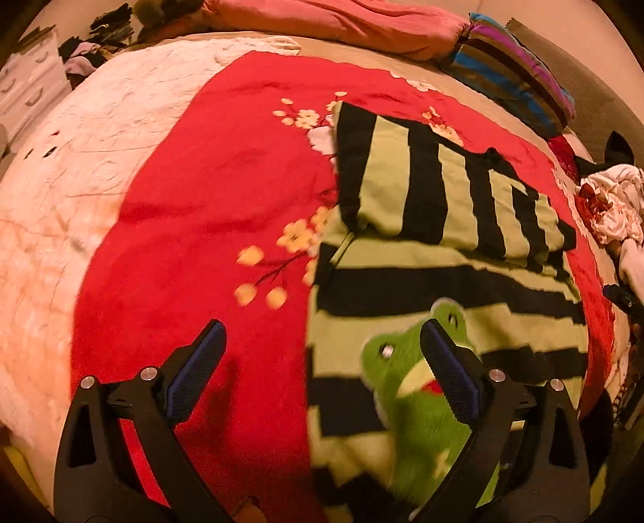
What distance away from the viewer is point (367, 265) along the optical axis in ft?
0.631

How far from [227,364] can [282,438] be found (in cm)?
5.8

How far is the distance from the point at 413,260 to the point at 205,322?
168 millimetres

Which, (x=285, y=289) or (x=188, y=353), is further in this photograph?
(x=285, y=289)

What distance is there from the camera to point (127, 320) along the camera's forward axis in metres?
0.131

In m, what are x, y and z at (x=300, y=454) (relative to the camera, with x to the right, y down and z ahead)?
(-0.013, 0.121, 0.115)

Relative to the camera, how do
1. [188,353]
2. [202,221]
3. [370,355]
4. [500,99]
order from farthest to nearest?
[500,99] → [202,221] → [370,355] → [188,353]

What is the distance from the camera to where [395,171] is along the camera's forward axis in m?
0.215

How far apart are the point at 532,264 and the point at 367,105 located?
0.324 m

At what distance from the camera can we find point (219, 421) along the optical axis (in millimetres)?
117

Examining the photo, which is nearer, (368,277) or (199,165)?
(368,277)

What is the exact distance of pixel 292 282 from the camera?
175mm

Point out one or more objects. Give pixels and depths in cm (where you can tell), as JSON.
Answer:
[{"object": "striped pillow", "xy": [519, 77]}, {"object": "red flowered blanket", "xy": [209, 208], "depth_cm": 19.0}, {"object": "small green-and-black striped sweater", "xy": [443, 258], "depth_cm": 20.6}, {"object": "pink duvet", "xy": [342, 20]}]

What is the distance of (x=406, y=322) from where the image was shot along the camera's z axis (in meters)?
0.175

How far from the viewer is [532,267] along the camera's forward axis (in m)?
0.229

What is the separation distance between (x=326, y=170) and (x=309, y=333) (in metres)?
0.166

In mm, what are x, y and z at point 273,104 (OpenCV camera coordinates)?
(-63, -202, 281)

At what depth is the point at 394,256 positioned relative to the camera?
19.9 centimetres
